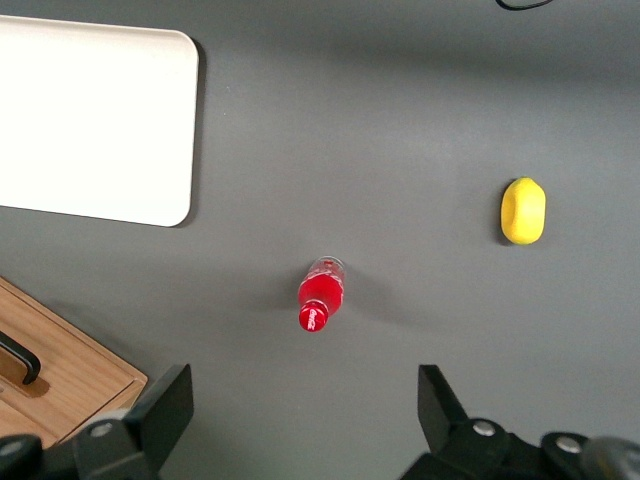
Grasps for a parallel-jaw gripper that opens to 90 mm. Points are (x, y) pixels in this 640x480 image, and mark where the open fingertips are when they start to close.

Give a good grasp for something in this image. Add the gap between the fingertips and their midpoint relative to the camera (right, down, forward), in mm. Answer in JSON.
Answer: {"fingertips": [[293, 300], [338, 316]], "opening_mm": 50, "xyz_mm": [-9, 71, 402]}

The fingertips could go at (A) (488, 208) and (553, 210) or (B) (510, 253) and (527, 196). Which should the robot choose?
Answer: A

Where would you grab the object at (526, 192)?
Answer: [[494, 207], [546, 212]]

